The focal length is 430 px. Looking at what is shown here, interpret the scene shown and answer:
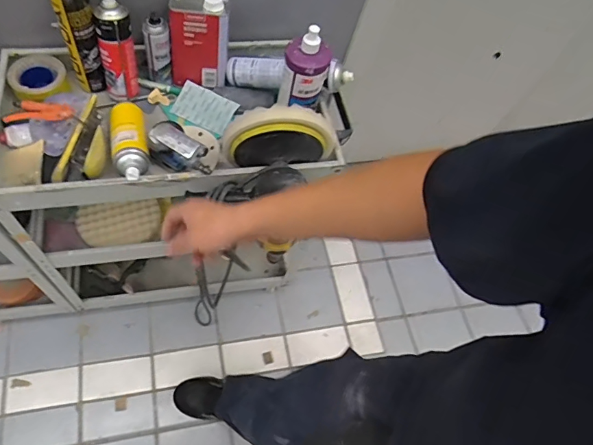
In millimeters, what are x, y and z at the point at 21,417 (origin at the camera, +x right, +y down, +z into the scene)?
(-775, 551, 1156)

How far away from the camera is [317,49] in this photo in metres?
0.75

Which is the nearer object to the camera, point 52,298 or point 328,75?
point 328,75

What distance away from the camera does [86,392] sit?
1218mm

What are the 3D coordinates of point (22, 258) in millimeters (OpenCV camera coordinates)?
(-601, 80, 895)

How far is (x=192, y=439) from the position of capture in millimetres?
1206

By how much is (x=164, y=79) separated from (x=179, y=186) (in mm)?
287

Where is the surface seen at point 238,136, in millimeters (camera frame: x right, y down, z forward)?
(-102, -149, 739)

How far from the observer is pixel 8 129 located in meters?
0.78

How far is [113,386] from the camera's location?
1235 millimetres

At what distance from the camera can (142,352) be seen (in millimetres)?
1289

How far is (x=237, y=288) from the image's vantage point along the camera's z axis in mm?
1382

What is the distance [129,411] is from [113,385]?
0.09m

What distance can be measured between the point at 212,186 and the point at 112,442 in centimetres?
85.5

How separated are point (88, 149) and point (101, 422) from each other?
83.4cm

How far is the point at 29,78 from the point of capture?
829 millimetres

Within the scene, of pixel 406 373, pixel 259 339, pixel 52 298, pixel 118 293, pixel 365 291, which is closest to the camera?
pixel 406 373

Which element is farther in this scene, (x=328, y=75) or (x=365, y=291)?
(x=365, y=291)

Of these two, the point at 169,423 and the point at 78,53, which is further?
the point at 169,423

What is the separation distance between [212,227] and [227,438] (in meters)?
0.94

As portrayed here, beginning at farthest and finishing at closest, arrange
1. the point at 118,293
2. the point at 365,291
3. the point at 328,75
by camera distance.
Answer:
the point at 365,291 > the point at 118,293 > the point at 328,75

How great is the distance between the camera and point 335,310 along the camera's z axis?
1464 mm

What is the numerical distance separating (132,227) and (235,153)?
0.40 meters
